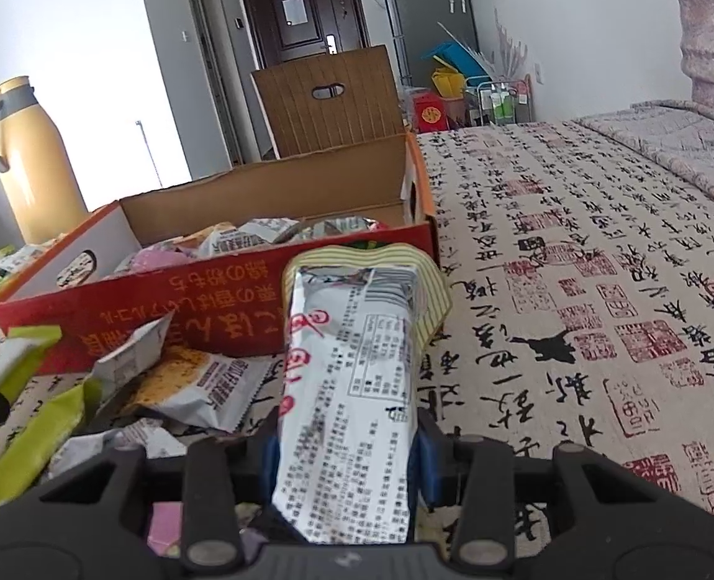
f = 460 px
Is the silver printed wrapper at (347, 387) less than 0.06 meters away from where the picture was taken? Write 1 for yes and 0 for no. 0
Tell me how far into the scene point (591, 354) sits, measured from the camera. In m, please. Approximately 0.215 meters
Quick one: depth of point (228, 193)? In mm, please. Approximately 449 millimeters
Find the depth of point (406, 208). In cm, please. Approximately 40.2 centimeters
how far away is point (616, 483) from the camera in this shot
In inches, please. Approximately 2.8 inches
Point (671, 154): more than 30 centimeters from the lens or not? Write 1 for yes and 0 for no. 1
